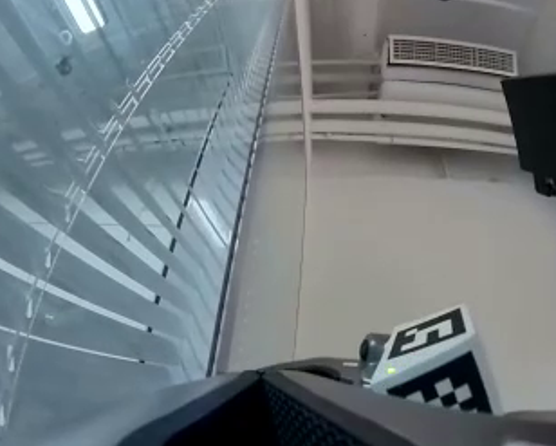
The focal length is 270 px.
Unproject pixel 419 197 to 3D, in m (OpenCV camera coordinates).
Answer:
(1.030, -0.184, 1.887)

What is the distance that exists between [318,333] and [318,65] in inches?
72.23

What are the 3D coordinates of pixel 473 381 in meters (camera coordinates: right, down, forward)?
(0.109, 0.086, 0.121)

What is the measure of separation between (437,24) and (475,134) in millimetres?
811

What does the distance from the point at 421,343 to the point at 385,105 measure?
1.824 meters

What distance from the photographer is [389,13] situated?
1520 millimetres

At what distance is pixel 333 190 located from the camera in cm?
197.3

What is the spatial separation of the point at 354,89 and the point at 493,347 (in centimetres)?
199.7

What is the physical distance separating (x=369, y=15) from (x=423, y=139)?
93.0cm

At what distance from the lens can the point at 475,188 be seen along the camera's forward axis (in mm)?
1881

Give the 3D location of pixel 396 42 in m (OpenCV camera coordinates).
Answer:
(0.746, -1.105, 1.458)

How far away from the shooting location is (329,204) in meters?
1.914

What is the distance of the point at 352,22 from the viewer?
63.18 inches

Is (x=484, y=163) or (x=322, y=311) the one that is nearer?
(x=322, y=311)

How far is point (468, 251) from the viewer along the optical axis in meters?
1.653

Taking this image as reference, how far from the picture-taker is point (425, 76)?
1571 millimetres

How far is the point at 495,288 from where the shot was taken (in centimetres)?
151.9

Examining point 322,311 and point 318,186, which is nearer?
point 322,311

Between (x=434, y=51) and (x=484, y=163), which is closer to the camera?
(x=434, y=51)

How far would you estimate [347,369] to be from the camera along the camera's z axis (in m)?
0.214

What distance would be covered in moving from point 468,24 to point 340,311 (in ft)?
7.040
